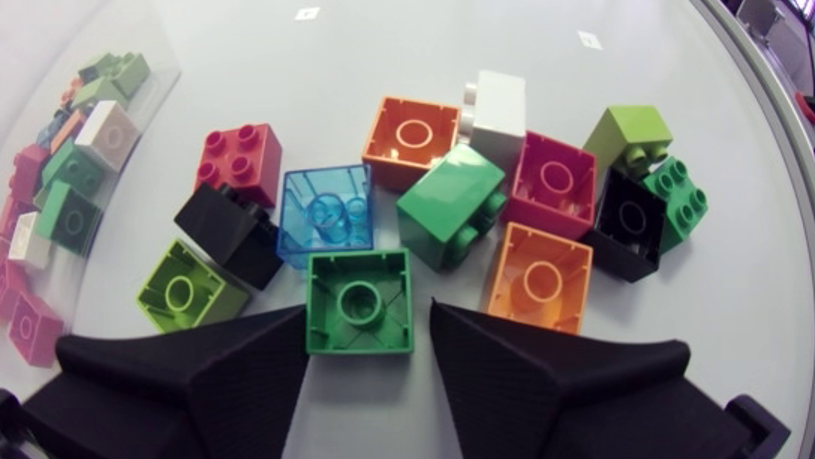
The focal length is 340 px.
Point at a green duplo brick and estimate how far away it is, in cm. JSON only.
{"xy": [342, 300], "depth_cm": 9.8}
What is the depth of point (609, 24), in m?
0.18
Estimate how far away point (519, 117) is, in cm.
10.9
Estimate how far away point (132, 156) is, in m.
0.17
